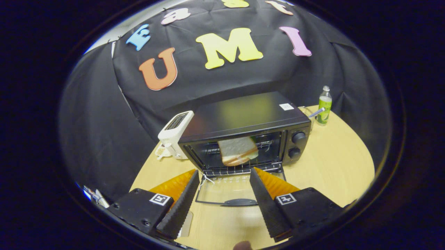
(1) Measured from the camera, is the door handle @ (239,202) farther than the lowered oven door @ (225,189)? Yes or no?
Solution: no
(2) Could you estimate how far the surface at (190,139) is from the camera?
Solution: about 0.252 metres
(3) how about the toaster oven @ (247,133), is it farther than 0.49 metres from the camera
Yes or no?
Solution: no
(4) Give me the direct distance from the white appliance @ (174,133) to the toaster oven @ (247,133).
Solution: about 0.268 metres
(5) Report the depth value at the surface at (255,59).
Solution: about 0.505 metres
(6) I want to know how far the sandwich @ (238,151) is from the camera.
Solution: about 0.286 metres
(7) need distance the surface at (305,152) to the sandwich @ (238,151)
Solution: about 0.237 metres
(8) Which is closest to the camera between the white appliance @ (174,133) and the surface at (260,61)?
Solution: the white appliance @ (174,133)
